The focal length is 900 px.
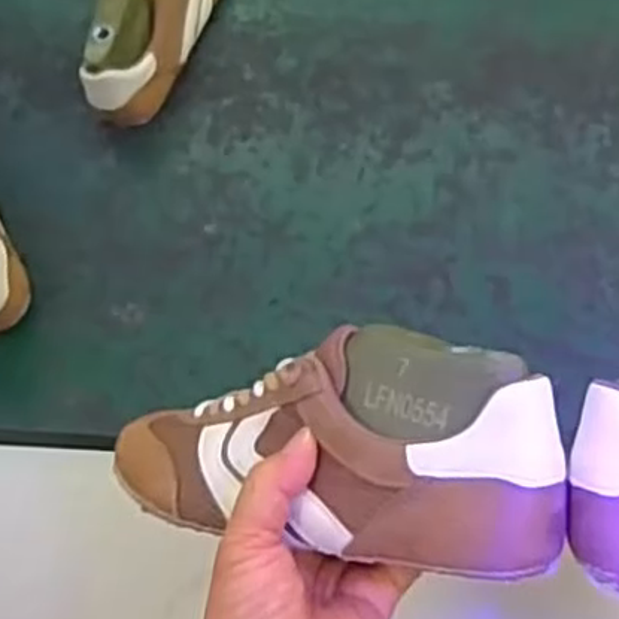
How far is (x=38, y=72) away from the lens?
2.731ft

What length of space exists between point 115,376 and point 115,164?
18.7 centimetres

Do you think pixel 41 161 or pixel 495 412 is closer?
pixel 495 412

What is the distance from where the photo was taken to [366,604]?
15.79 inches

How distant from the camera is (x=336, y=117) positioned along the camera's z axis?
76.7 cm

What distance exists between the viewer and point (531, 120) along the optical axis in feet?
2.41

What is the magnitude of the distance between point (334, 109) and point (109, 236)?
0.712 feet

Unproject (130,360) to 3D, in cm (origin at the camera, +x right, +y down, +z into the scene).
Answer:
(-13.6, 3.6, 72.1)

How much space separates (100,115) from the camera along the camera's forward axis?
79.5 cm

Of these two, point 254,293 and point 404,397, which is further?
point 254,293

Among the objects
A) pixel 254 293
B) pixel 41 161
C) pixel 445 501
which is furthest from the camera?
pixel 41 161

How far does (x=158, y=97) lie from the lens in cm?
78.3

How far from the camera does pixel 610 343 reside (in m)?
0.66

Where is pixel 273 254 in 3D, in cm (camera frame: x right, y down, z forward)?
(-2.8, -4.5, 72.0)

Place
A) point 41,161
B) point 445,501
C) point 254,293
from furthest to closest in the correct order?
point 41,161 → point 254,293 → point 445,501

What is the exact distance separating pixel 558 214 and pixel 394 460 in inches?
15.14

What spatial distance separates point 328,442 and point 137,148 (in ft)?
1.54

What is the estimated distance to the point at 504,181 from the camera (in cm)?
71.4

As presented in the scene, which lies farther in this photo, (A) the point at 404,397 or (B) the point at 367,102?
(B) the point at 367,102

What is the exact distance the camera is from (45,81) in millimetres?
829

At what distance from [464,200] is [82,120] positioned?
0.35 metres

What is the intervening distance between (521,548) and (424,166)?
0.44 m

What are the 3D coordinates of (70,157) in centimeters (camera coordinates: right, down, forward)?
(-20.6, -13.4, 78.9)
